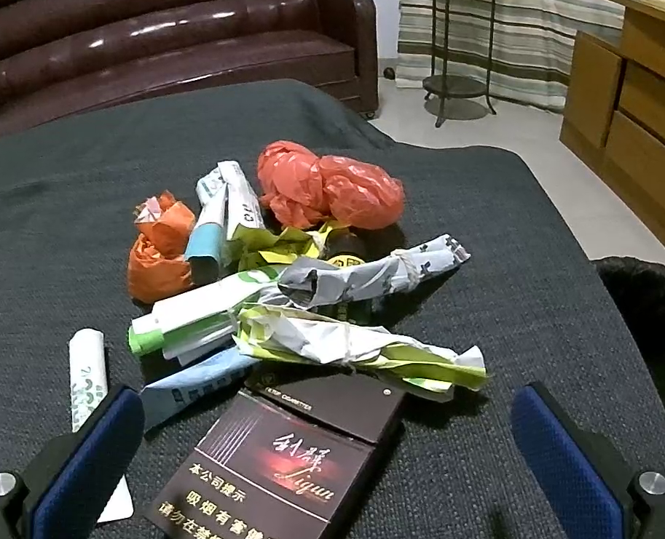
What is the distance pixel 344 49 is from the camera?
161.4cm

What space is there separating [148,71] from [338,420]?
1817 millimetres

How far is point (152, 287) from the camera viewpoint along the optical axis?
20.5cm

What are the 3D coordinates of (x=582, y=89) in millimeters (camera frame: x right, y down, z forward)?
(915, -655, 1370)

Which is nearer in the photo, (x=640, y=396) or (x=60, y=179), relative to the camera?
(x=640, y=396)

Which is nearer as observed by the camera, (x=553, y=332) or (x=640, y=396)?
(x=640, y=396)

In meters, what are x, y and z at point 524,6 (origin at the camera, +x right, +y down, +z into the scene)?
(0.854, -1.166, 1.616)

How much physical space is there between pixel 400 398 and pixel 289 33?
6.562 ft

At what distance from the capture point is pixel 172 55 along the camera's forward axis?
169.5cm

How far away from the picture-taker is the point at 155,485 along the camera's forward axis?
0.486 ft

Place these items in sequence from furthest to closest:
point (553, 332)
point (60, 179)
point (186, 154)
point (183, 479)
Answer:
point (186, 154), point (60, 179), point (553, 332), point (183, 479)

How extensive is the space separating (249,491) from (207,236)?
0.12 m

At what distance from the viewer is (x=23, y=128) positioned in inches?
50.79

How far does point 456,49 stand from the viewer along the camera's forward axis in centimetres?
186.8

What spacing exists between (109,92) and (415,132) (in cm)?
120.8

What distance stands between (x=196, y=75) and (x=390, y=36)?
3.719 ft

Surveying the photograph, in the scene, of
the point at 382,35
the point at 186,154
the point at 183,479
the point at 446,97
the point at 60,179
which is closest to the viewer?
the point at 183,479

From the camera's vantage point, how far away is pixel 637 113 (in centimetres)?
110.7

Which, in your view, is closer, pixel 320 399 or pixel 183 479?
pixel 183 479

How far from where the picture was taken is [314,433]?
140 millimetres

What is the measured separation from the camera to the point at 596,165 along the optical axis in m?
1.41

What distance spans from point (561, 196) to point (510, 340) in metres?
1.37

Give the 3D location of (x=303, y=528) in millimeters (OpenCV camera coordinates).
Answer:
(-8, 76, 116)
